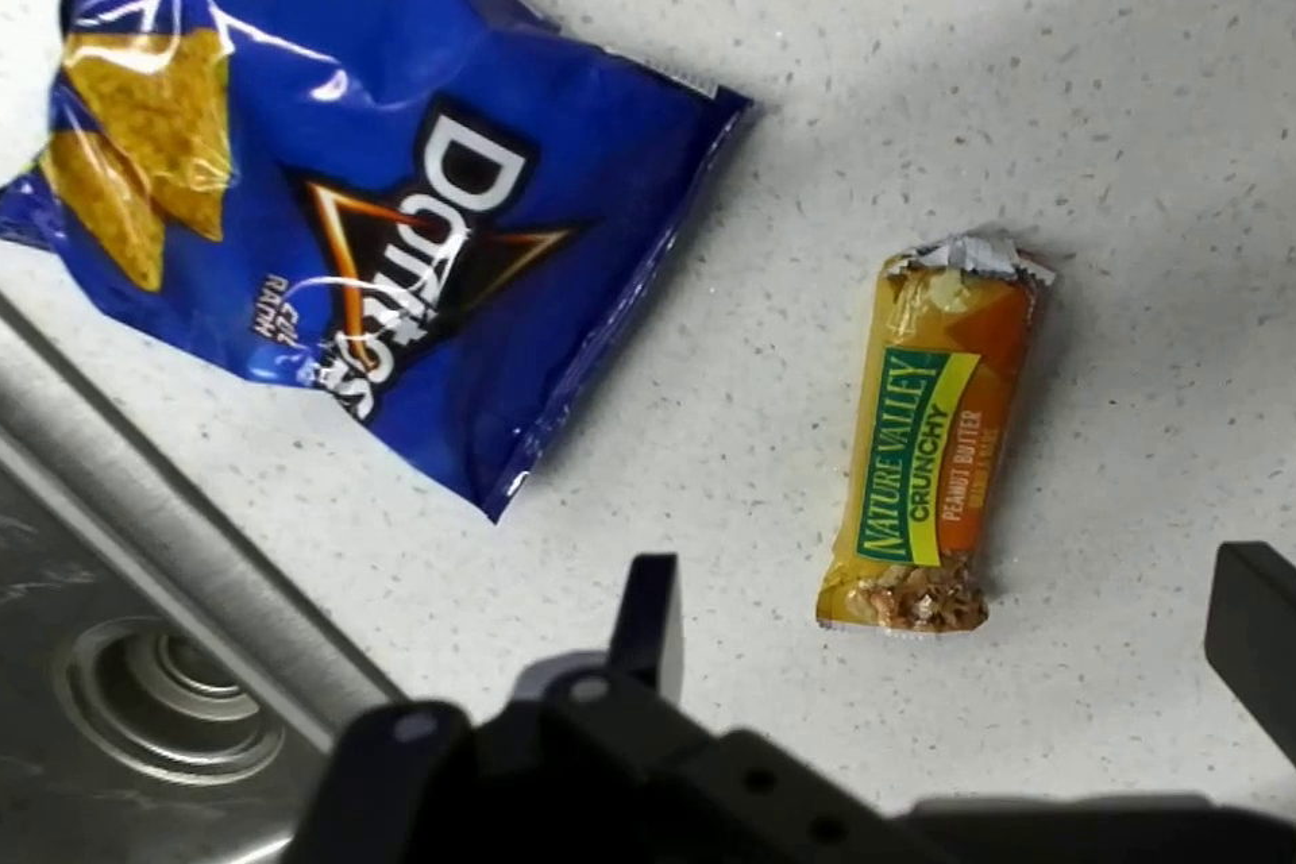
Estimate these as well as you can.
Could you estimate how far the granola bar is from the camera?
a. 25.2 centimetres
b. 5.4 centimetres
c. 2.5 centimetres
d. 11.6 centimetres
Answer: a.
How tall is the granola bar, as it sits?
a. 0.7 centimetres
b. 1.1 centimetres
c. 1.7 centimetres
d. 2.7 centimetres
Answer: d.
